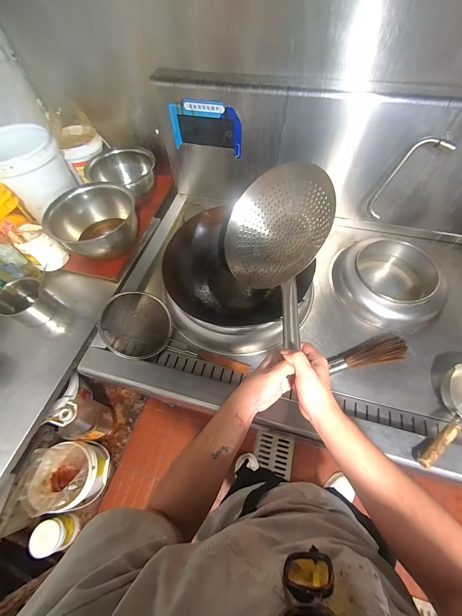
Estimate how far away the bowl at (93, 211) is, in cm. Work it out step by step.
Edges: (41, 220), (138, 220)
Actual size: about 33.7 cm
Apparent size = 138 - 41 = 97 px
Focal length: about 250 px
Depth = focal length * actual size / apparent size = 250 * 33.7 / 97 = 86.9 cm
